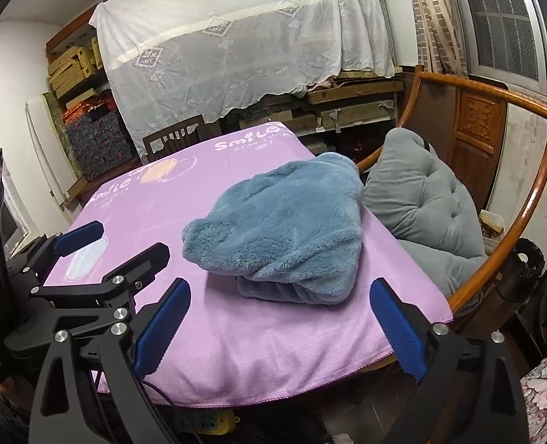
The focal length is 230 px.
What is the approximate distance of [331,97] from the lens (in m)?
1.236

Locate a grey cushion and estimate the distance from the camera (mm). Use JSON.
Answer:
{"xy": [426, 205], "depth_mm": 438}

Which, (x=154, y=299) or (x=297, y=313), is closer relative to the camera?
(x=297, y=313)

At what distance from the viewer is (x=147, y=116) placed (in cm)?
112.7

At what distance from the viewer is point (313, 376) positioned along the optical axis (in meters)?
0.183

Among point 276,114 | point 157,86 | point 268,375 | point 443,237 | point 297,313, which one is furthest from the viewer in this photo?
point 276,114

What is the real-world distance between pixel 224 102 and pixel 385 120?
3.726 feet

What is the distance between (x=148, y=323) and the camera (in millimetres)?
73

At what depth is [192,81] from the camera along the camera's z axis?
3.570 feet

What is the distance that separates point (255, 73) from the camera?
3.762ft

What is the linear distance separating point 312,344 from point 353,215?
143 millimetres

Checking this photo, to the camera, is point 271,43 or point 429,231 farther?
point 271,43

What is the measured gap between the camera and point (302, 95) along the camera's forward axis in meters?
1.254

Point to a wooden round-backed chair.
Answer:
(538, 181)

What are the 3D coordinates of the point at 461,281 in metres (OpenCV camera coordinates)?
(0.369, 0.119, 0.333)

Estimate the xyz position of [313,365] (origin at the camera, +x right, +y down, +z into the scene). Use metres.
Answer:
(0.038, 0.139, 0.190)

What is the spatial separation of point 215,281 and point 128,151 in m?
1.556

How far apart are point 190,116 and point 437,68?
4.788 ft

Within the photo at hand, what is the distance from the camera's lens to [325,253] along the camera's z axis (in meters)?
0.204
